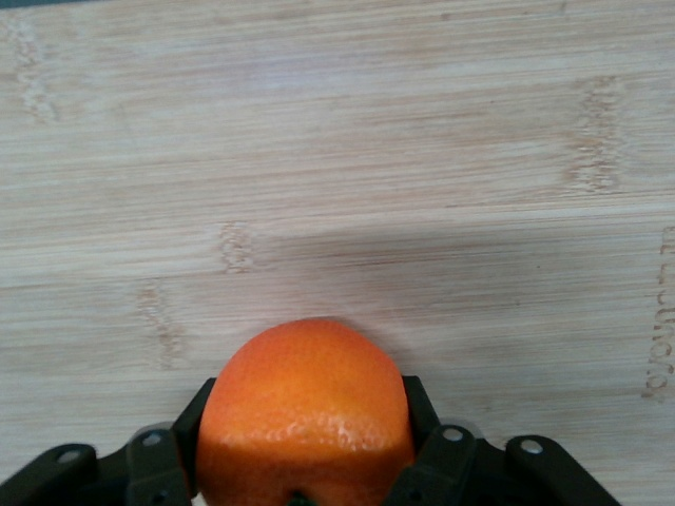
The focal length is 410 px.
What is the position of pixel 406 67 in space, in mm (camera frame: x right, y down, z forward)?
(21, -60, 129)

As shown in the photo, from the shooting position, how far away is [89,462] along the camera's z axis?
103mm

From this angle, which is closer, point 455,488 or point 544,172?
point 455,488

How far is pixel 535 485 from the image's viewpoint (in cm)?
9.2

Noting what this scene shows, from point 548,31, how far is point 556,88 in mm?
17

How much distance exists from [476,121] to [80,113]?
0.131 m

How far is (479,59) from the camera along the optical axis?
127 mm

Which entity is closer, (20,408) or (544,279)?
(544,279)

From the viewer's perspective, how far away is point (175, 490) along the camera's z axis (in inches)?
3.32

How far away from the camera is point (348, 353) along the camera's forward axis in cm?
12.5

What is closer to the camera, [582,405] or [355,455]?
[355,455]

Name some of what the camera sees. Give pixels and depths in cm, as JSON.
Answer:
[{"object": "board", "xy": [316, 157], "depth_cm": 13.6}, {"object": "orange", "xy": [304, 406], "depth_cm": 10.9}]

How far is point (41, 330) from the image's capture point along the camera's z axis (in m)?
0.156

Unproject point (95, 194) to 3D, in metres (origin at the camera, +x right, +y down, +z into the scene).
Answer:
(-0.086, -0.022, 0.142)

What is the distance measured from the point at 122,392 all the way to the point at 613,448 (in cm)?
19.7

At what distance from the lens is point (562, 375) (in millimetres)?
154

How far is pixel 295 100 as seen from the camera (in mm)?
132

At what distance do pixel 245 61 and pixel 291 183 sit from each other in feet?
0.135
